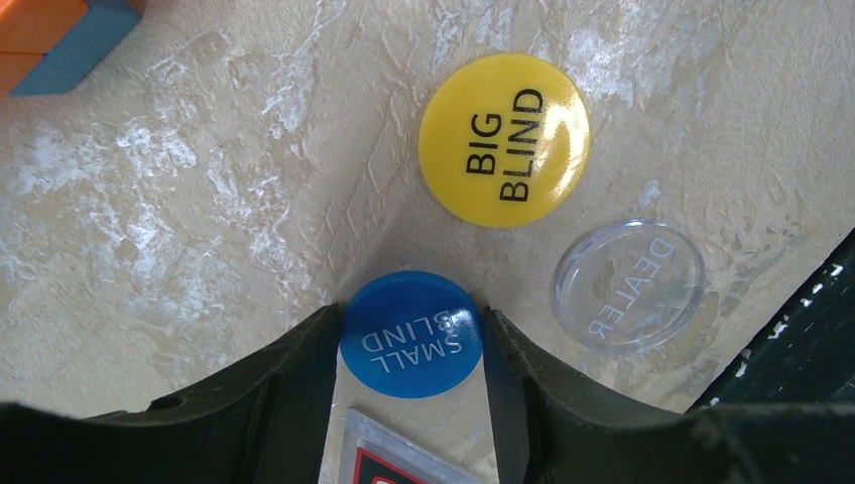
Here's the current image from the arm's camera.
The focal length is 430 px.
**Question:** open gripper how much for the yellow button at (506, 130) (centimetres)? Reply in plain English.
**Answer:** The span of the yellow button at (506, 130) from edge to edge is 5.0 centimetres.

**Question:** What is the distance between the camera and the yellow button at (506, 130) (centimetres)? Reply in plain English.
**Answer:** The yellow button at (506, 130) is at a depth of 12.4 centimetres.

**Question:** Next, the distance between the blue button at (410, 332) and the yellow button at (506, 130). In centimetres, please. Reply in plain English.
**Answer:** The vector from the blue button at (410, 332) to the yellow button at (506, 130) has a length of 7.0 centimetres.

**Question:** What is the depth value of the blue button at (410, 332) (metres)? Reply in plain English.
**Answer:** The camera is separated from the blue button at (410, 332) by 0.142 metres.

